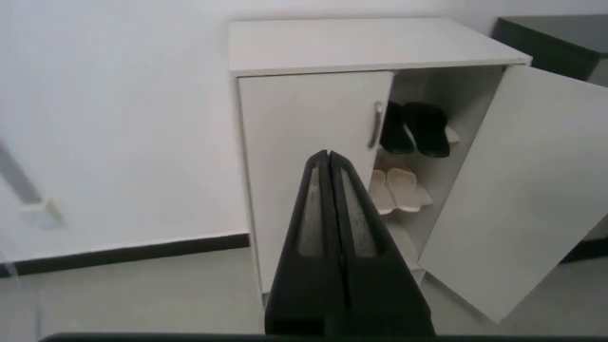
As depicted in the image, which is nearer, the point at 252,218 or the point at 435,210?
the point at 252,218

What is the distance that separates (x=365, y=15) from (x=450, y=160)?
1.262 ft

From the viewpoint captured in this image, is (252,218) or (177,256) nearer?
(252,218)

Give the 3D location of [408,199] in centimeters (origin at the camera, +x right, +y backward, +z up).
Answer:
(27.5, -80.7, -6.5)

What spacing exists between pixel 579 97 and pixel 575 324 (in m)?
0.892

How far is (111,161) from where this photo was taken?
777mm

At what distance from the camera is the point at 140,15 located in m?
0.595

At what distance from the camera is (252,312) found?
0.922m

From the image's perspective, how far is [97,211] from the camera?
86.7cm

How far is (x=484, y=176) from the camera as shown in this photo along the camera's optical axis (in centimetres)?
65.1

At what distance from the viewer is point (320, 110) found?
1.571 ft

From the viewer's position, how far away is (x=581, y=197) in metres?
0.538

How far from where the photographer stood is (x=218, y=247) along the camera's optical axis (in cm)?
104.6

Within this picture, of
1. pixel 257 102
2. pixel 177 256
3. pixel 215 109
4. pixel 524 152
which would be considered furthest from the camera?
pixel 177 256

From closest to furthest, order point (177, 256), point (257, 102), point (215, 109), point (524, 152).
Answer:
point (257, 102)
point (524, 152)
point (215, 109)
point (177, 256)

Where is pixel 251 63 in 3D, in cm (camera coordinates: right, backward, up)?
(-7.2, -42.9, 15.5)

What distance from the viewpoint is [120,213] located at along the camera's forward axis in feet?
2.912

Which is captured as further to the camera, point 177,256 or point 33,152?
point 177,256

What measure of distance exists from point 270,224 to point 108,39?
1.603ft

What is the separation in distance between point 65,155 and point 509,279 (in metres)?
1.097

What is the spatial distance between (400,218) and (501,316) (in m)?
0.371

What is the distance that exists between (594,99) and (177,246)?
1065mm

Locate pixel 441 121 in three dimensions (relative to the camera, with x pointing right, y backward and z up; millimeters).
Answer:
(317, -705, 123)
